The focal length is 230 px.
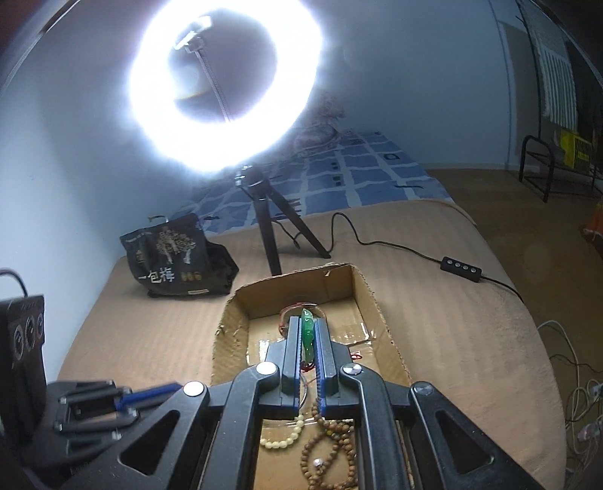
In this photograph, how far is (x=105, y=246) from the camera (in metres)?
0.550

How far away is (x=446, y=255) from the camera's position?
339mm

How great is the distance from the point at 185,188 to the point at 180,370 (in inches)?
38.00

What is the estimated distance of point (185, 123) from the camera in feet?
0.801

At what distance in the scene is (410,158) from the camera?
0.765 metres

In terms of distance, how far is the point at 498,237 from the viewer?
788 mm

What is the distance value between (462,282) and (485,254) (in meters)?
0.098

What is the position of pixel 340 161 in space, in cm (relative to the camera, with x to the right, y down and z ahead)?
(14.9, -40.1, 85.4)

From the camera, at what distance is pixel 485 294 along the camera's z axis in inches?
10.20

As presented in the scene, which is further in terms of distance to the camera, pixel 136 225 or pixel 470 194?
pixel 470 194

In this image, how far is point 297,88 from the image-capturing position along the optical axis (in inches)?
7.50

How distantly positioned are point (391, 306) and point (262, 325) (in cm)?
18.2

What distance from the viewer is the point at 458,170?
135.7 centimetres

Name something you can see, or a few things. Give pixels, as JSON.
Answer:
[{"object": "green pendant", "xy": [306, 332]}]

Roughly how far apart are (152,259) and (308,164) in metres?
0.727

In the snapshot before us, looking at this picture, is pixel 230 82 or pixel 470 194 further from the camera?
pixel 470 194

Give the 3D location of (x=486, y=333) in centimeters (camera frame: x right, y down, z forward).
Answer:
(23.4, 9.1, 21.8)
